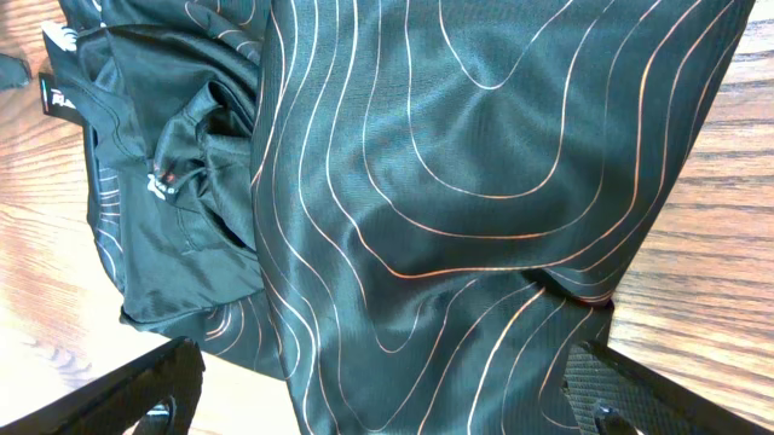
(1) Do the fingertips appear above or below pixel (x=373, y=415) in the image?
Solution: above
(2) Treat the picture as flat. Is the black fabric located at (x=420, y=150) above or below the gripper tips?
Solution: above
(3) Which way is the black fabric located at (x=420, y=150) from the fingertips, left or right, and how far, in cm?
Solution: 1.3 to the right
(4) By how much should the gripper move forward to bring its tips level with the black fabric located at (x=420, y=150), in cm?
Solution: 6.5
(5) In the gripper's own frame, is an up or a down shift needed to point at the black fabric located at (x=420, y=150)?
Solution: up
